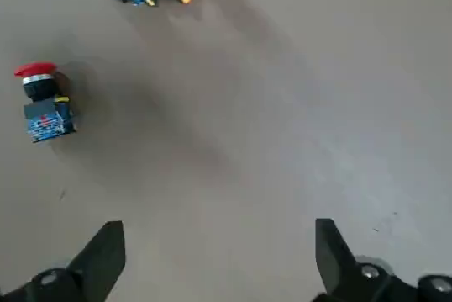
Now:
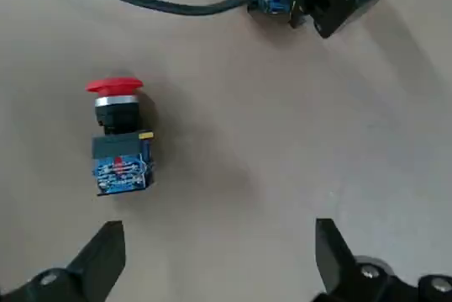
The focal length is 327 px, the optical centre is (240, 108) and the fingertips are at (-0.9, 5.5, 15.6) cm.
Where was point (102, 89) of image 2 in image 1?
[24, 72]
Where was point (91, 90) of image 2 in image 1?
[17, 74]
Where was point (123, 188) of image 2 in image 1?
[49, 135]
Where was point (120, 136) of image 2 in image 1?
[43, 102]
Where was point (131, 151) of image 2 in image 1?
[51, 111]
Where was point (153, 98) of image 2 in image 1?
[65, 73]
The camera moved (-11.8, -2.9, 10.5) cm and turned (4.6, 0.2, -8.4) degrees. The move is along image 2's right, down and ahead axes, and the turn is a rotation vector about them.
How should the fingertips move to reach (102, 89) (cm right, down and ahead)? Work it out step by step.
In image 1: (24, 72)
Lens distortion: small
Corrected for the turn = (24, 72) rotated by (-4.6, -0.2, 8.4) degrees = (30, 67)
Shift in x = 30 − 102 = -72 px
Pixels from centre = 30 − 240 = -210 px
Depth = (focal length × move right − pixels from centre × move ahead) / shift = (327 × (-11.8) − (-210) × 10.5) / (-72) = (-3858.6 − (-2205)) / (-72) = -1653.6 / (-72) = 23.0 cm
Right of the camera ≈ -9.9 cm
Down from the camera ≈ -1.3 cm
From the fingertips = (right, down, depth) − fingertips = (-9.9, -1.3, 23.0) − (-0.9, 5.5, 15.6) = (-9.0, -6.8, 7.4) cm
Between the fingers? no
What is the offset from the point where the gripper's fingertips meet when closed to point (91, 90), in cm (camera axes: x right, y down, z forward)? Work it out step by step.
In image 1: (17, 74)
Lens distortion: small
Corrected for the turn = (17, 74) rotated by (-4.6, -0.2, 8.4) degrees = (23, 68)
Shift in x = 23 − 91 = -68 px
Pixels from centre = 23 − 240 = -217 px
Depth = (focal length × move right − pixels from centre × move ahead) / shift = (327 × (-11.8) − (-217) × 10.5) / (-68) = (-3858.6 − (-2278.5)) / (-68) = -1580.1 / (-68) = 23.2 cm
Right of the camera = (x − centre x) × depth / focal length = (91 − 240) × 23.2 / 327 = -10.6 cm
Down from the camera = (y − centre y) × depth / focal length = (90 − 108) × 23.2 / 327 = -1.3 cm
From the fingertips = (right, down, depth) − fingertips = (-10.6, -1.3, 23.2) − (-0.9, 5.5, 15.6) = (-9.7, -6.8, 7.6) cm
Between the fingers? no
